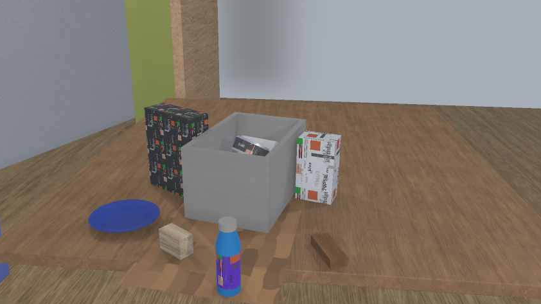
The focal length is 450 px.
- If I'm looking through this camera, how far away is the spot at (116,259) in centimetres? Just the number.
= 87.9
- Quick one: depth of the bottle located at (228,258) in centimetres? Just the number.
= 75.1
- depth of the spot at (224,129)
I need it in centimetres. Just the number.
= 115.1
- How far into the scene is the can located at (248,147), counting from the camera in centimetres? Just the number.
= 102.3
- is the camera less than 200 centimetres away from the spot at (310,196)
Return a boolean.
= True
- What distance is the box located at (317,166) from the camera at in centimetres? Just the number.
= 108.1
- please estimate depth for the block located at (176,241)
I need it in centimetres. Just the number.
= 86.7
